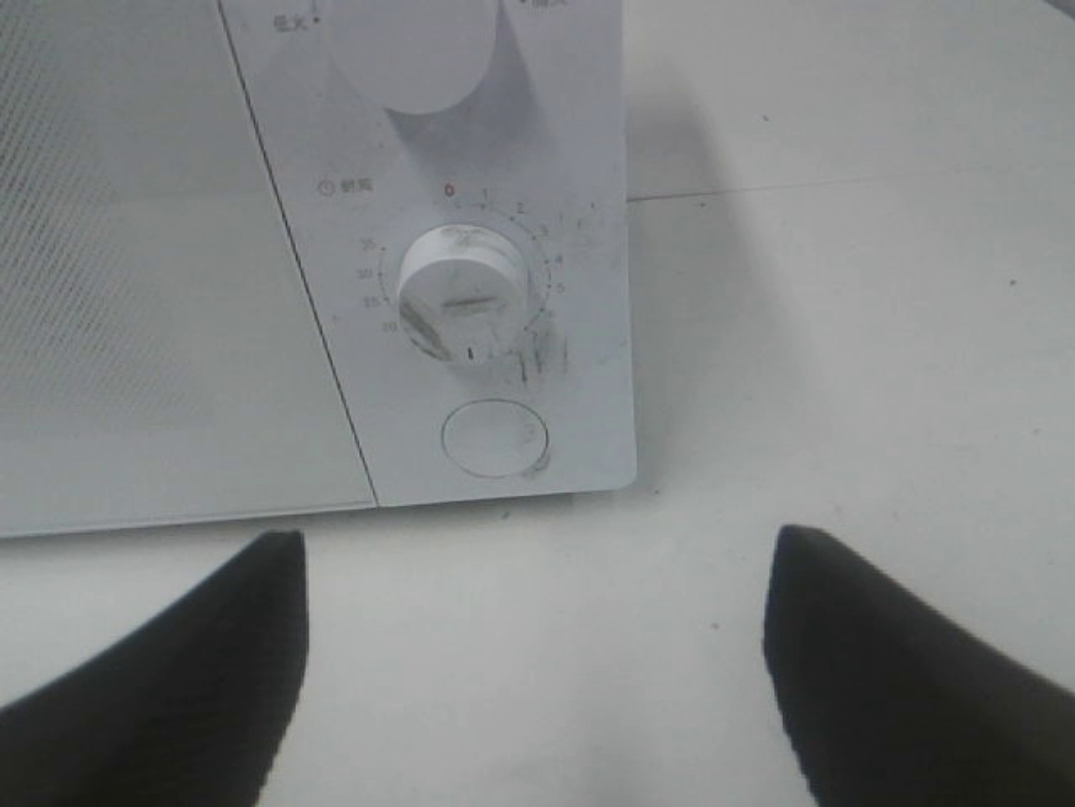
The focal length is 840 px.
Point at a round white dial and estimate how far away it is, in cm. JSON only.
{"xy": [464, 278], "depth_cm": 22.3}
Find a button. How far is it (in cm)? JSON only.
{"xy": [494, 437], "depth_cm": 28.0}
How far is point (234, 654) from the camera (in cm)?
9.2
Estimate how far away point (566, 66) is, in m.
0.20
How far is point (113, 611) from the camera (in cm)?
30.0
